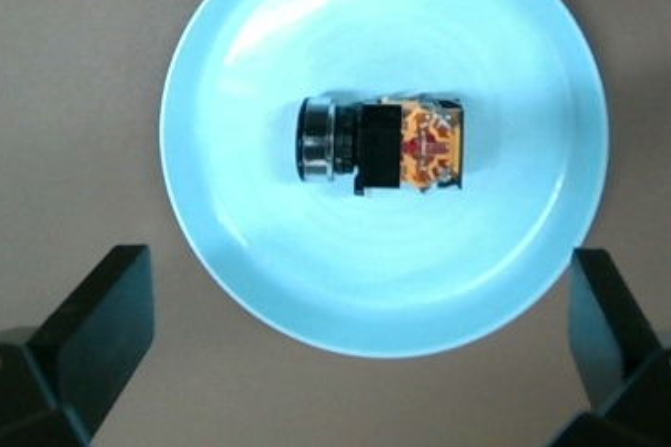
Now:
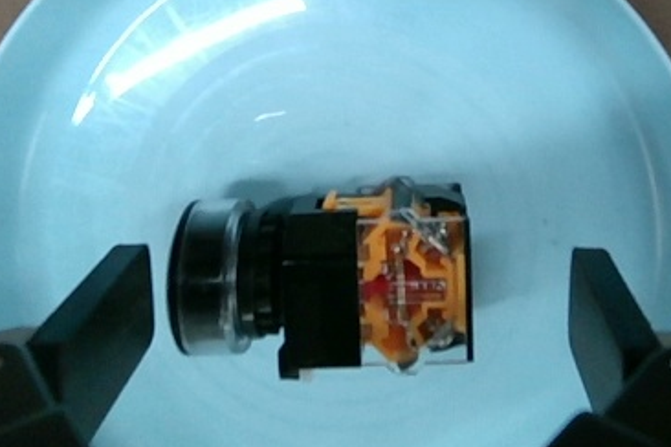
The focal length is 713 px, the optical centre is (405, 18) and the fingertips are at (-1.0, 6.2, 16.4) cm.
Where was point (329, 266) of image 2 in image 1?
[385, 133]
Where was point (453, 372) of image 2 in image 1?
[450, 194]
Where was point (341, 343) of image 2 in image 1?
[389, 175]
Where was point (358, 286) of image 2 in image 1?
[400, 144]
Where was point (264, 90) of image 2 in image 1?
[347, 38]
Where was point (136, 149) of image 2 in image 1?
[269, 68]
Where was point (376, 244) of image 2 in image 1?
[411, 121]
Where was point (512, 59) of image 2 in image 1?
[493, 28]
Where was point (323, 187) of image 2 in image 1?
[380, 95]
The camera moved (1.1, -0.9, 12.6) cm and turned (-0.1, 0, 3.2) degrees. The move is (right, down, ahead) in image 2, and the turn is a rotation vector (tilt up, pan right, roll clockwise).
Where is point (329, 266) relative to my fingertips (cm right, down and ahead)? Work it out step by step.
Same point in image 1: (385, 133)
Lens distortion: small
With the camera's turn undone = (385, 133) rotated by (0.1, 0, -3.2) degrees = (391, 133)
Parallax in y = 133 − 266 = -133 px
Pixels from centre = 133 − 18 = 115 px
Depth = (focal length × move down − pixels from centre × move ahead) ÷ parallax = (713 × (-0.9) − 115 × 12.6) ÷ (-133) = (-641.7 − 1449) ÷ (-133) = -2090.7 ÷ (-133) = 15.7 cm
Right of the camera = (x − centre x) × depth ÷ focal length = (329 − 405) × 15.7 ÷ 713 = -1.7 cm
Down from the camera = (y − centre y) × depth ÷ focal length = (266 − 18) × 15.7 ÷ 713 = 5.5 cm
From the fingertips = (right, down, depth) − fingertips = (-1.7, 5.5, 15.7) − (-1.0, 6.2, 16.4) = (-0.7, -0.7, -0.7) cm
Between the fingers? yes
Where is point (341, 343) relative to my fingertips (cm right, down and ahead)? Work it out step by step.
Same point in image 1: (389, 175)
Lens distortion: small
With the camera's turn undone = (389, 175) rotated by (0.1, 0, -3.2) degrees = (398, 174)
Parallax in y = 174 − 343 = -169 px
Pixels from centre = 174 − 18 = 156 px
Depth = (focal length × move down − pixels from centre × move ahead) ÷ parallax = (713 × (-0.9) − 156 × 12.6) ÷ (-169) = (-641.7 − 1965.6) ÷ (-169) = -2607.3 ÷ (-169) = 15.4 cm
Right of the camera = (x − centre x) × depth ÷ focal length = (341 − 405) × 15.4 ÷ 713 = -1.4 cm
Down from the camera = (y − centre y) × depth ÷ focal length = (343 − 18) × 15.4 ÷ 713 = 7.0 cm
From the fingertips = (right, down, depth) − fingertips = (-1.4, 7.0, 15.4) − (-1.0, 6.2, 16.4) = (-0.4, 0.8, -1.0) cm
Between the fingers? yes
